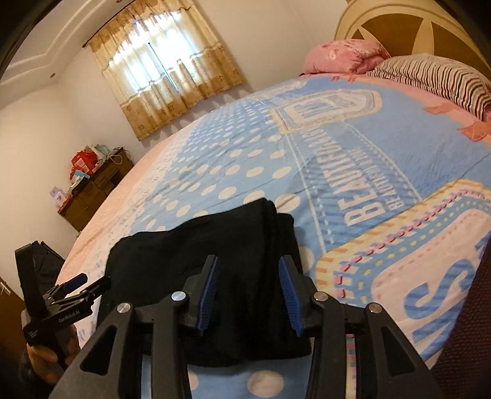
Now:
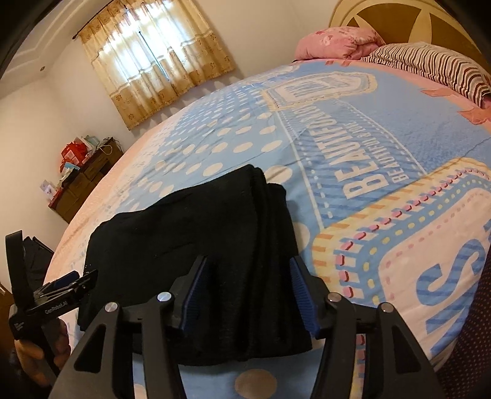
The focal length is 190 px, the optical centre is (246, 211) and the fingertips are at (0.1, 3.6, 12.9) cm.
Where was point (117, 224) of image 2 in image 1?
[139, 242]
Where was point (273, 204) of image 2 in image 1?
[282, 231]
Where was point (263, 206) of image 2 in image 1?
[272, 233]
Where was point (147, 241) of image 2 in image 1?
[172, 261]
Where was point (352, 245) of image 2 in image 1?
[349, 267]
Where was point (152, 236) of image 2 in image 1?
[176, 256]
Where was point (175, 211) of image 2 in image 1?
[197, 236]
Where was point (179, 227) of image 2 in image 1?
[201, 251]
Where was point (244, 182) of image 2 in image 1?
[257, 213]
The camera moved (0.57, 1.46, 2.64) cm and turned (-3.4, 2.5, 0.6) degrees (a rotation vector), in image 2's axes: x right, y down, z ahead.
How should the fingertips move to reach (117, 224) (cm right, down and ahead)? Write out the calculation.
In image 1: (139, 242)
Lens distortion: too large to triangulate
Depth by eye ~ 19.2 cm
Right of the camera ~ -15.9 cm
Down from the camera ~ 1.7 cm
Offset = (right, down, depth) - fingertips = (-15.9, 1.7, 19.2) - (0.1, 3.6, 12.9) = (-16.0, -1.9, 6.3) cm
If I closed now, would that point be between the fingertips? no
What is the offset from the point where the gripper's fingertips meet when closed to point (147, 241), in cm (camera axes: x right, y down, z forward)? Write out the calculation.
In image 1: (172, 261)
Lens distortion: too large to triangulate
Depth by eye ~ 15.6 cm
Right of the camera ~ -9.2 cm
Down from the camera ~ 2.8 cm
Offset = (right, down, depth) - fingertips = (-9.2, 2.8, 15.6) - (0.1, 3.6, 12.9) = (-9.3, -0.8, 2.7) cm
If I closed now, would that point be between the fingertips? no
